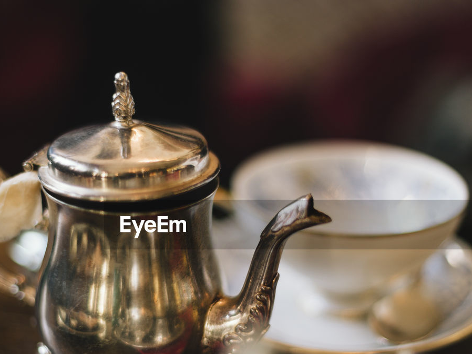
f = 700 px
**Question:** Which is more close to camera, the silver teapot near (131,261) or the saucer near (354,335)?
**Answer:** The silver teapot.

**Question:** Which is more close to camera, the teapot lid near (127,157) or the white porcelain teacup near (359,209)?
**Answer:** The teapot lid.

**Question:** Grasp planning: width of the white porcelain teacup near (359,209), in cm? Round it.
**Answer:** Approximately 11 cm.

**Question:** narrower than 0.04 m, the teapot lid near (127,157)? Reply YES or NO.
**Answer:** NO.

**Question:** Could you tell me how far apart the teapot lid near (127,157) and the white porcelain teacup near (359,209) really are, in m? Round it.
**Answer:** Approximately 0.18 m.

